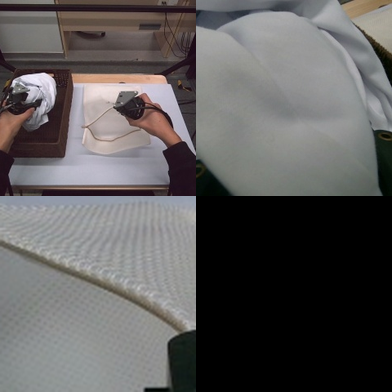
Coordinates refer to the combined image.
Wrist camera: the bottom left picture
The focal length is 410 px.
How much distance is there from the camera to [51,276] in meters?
0.26

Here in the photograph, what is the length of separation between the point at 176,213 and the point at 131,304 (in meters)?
0.10

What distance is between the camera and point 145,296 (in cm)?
16.4

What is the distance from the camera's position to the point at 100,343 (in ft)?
0.81

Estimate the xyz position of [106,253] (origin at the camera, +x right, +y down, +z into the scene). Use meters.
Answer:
(0.006, -0.024, 0.257)

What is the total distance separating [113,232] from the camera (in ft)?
0.91

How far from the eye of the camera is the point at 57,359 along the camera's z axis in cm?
23.8

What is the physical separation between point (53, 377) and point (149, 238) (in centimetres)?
11.6

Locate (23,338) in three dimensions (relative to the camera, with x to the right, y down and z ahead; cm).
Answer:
(-4.1, 2.5, 23.8)

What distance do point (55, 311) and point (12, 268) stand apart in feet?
0.11

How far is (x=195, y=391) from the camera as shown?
8.0cm

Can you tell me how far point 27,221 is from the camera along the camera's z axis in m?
0.26

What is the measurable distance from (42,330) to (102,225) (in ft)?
0.28

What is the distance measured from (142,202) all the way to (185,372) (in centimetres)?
24.6

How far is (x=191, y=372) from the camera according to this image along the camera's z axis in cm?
8.8

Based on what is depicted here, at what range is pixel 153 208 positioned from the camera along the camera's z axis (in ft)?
1.03

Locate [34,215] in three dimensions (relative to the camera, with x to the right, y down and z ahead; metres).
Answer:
(-0.037, -0.048, 0.270)
